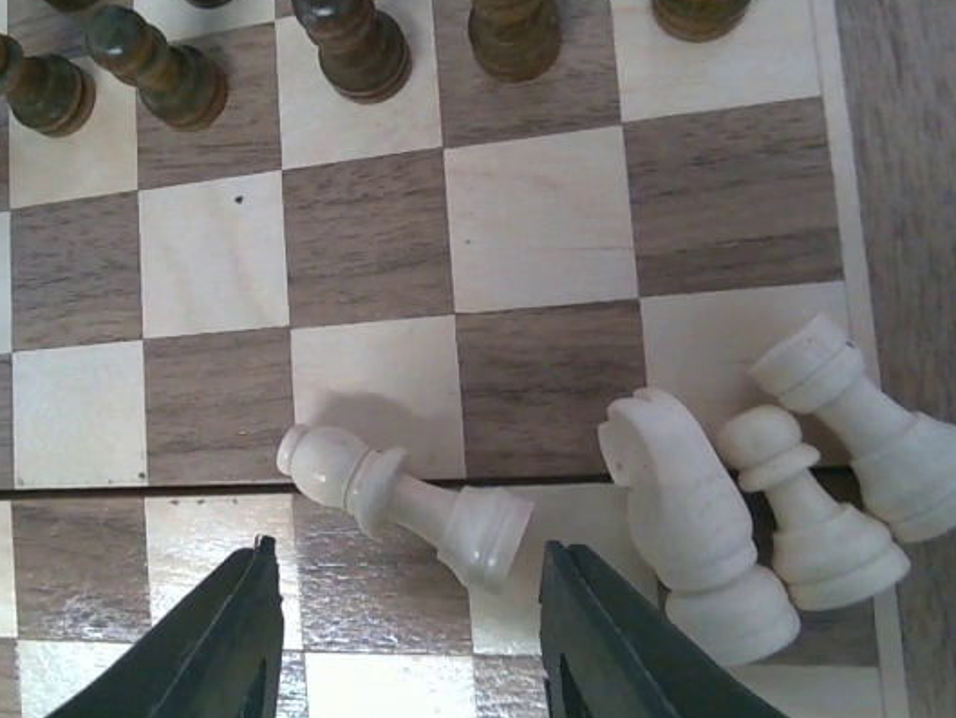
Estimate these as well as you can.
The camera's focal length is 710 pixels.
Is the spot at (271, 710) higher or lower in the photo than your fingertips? lower
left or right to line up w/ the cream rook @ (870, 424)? right
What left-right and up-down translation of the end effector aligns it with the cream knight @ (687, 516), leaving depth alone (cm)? right by 3.9, up by 0.6
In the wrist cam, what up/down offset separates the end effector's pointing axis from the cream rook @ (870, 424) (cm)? up by 1.8
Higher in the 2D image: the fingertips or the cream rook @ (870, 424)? the cream rook @ (870, 424)
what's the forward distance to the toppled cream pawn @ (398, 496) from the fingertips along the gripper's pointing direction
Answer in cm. 2.0
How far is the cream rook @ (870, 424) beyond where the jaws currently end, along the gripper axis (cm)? 1.2
